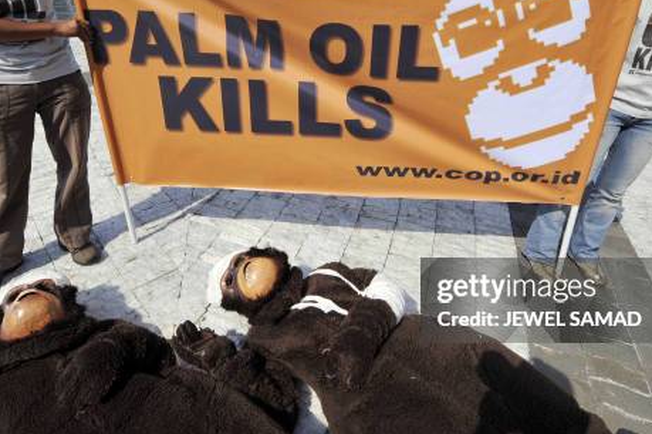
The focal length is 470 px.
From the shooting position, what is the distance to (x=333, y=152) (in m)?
3.32

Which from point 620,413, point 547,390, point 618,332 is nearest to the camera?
point 547,390

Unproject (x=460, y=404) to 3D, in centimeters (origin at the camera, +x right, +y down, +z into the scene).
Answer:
(56, 77, 196)

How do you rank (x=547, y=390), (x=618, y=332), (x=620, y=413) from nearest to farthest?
1. (x=547, y=390)
2. (x=620, y=413)
3. (x=618, y=332)

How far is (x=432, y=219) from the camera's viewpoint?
4.49m

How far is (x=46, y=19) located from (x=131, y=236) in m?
1.72

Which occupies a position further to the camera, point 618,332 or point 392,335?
point 618,332

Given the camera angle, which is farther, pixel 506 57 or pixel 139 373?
pixel 506 57

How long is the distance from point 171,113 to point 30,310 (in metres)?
1.55

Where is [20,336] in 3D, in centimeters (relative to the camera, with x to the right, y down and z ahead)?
(-139, 54, 224)

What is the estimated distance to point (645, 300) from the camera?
3547 millimetres

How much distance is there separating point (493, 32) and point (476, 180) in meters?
0.97

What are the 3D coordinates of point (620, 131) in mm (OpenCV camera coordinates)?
(2058, -597, 3232)

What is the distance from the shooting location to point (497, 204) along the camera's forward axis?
15.7 ft

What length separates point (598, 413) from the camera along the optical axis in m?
2.66

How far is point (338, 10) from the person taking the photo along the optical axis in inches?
112

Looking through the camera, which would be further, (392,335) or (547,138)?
(547,138)

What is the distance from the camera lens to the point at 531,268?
378cm

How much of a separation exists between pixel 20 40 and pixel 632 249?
4916 millimetres

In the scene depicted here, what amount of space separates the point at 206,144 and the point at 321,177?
847 millimetres

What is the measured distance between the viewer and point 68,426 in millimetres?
1977

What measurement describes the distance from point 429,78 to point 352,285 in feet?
4.57

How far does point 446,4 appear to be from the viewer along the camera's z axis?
274cm
